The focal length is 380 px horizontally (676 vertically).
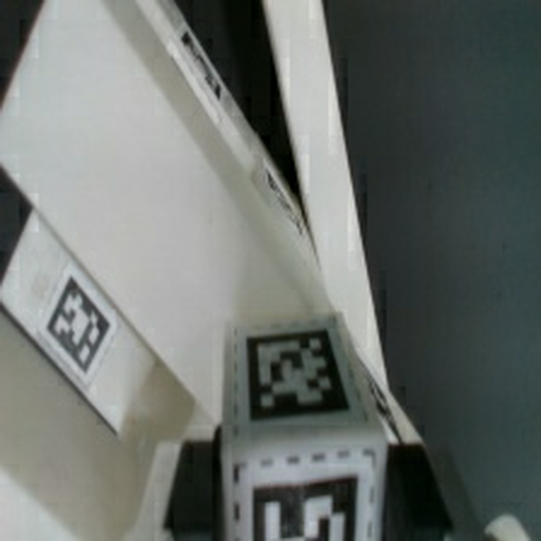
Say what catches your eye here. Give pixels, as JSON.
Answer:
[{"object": "tagged cube", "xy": [295, 416]}]

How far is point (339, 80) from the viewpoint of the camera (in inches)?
7.43

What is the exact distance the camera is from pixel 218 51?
0.18m

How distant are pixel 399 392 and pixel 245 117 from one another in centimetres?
12.9

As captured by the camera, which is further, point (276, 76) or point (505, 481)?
point (505, 481)

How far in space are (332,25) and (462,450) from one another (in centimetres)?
16.9

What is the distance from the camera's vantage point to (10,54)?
0.17 m

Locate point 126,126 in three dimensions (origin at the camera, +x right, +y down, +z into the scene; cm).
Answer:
(-4.3, -2.3, 11.1)

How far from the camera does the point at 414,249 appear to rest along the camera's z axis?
21.1 centimetres

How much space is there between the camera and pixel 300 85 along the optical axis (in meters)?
0.16

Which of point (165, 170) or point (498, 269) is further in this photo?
point (498, 269)

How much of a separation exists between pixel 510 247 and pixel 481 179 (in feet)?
0.10

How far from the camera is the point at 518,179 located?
209mm

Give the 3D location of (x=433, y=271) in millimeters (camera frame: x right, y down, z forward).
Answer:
(90, 2, 215)

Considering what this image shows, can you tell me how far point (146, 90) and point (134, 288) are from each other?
0.04 metres

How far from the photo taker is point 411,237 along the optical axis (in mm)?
210

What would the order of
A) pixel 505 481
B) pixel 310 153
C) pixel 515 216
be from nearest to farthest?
pixel 310 153 → pixel 515 216 → pixel 505 481

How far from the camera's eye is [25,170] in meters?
0.11
